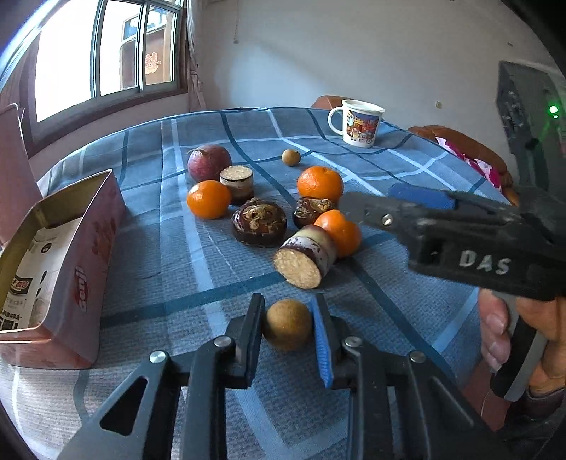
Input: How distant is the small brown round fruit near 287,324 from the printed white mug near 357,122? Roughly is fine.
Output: 44 cm.
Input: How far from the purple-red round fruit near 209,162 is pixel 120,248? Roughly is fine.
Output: 13 cm.
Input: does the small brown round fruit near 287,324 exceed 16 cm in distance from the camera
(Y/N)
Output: N.
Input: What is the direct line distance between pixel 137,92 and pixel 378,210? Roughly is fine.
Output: 199 cm.
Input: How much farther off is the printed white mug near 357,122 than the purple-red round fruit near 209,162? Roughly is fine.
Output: 18 cm.
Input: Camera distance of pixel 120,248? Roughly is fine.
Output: 15 cm.
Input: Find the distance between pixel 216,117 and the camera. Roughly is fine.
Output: 38 cm.
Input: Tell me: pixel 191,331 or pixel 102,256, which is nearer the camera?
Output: Pixel 191,331.
